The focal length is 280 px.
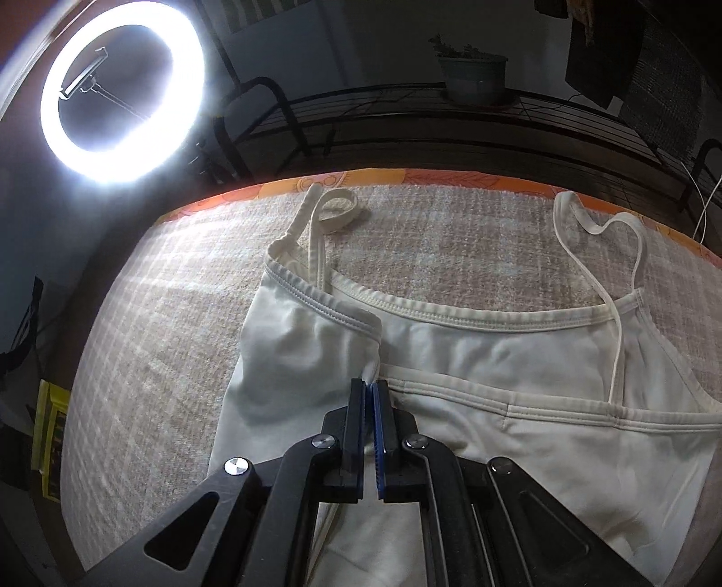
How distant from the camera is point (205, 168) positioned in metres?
0.323

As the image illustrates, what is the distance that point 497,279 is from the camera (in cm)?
14.1

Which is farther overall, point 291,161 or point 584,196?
point 291,161

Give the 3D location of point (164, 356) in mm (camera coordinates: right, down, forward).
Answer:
(-162, 36, 186)

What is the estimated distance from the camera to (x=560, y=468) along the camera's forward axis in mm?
84

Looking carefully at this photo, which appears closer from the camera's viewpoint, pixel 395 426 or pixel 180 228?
pixel 395 426

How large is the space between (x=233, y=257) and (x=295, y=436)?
158 mm

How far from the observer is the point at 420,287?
0.496 ft

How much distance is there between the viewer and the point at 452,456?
69 mm

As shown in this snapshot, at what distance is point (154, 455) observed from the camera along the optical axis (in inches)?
5.64

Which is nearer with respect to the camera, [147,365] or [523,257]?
[523,257]

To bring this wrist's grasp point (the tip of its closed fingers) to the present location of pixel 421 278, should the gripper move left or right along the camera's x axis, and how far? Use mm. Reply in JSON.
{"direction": "right", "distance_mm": 33}

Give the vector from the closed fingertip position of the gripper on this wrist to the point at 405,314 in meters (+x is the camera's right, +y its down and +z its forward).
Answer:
(0.022, -0.036, 0.013)

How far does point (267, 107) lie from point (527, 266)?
93.2 cm

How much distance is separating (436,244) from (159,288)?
0.897 feet

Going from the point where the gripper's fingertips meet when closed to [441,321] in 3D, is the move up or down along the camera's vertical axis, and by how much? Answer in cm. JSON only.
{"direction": "up", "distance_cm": 3.2}

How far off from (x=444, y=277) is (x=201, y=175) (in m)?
0.381

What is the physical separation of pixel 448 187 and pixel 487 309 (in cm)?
10.6

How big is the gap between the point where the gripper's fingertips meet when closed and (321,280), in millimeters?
72

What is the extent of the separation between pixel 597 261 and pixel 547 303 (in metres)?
0.056

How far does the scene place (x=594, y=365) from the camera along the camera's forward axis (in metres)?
0.100

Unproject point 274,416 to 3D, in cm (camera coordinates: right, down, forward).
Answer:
(-4.3, 5.2, 12.8)

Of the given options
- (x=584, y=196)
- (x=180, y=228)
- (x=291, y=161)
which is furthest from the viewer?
(x=291, y=161)

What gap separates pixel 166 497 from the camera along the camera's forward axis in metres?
0.125

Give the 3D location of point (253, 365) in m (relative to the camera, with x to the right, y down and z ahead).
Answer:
(-0.053, 0.025, 0.128)

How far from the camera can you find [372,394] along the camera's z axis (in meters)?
0.113

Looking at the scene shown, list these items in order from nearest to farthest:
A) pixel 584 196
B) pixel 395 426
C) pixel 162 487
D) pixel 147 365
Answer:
pixel 395 426, pixel 162 487, pixel 584 196, pixel 147 365
